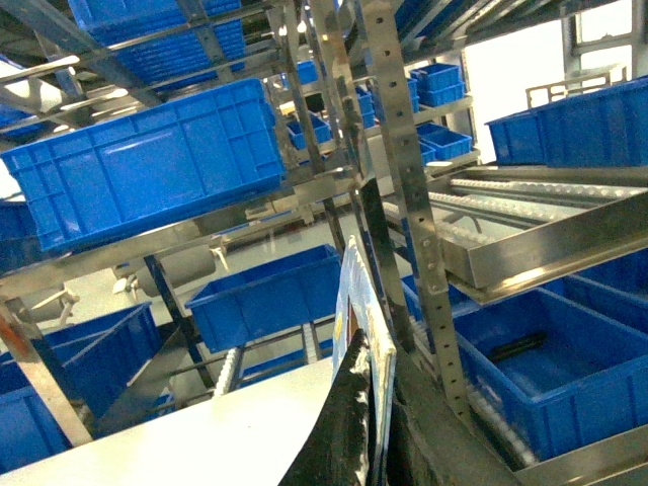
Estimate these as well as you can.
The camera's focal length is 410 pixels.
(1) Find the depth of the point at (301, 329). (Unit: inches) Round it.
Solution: 48 inches
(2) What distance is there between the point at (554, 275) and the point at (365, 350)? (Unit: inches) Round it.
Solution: 27 inches
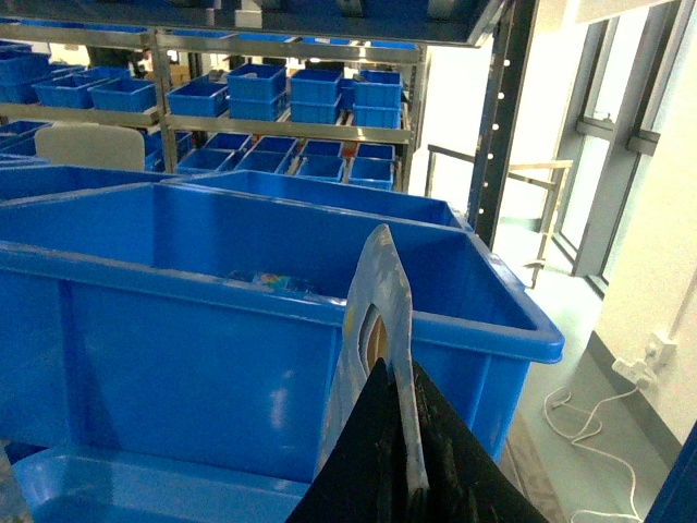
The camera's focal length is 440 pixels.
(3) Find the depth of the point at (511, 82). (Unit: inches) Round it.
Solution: 26 inches
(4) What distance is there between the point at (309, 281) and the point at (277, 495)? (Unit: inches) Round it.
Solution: 14 inches
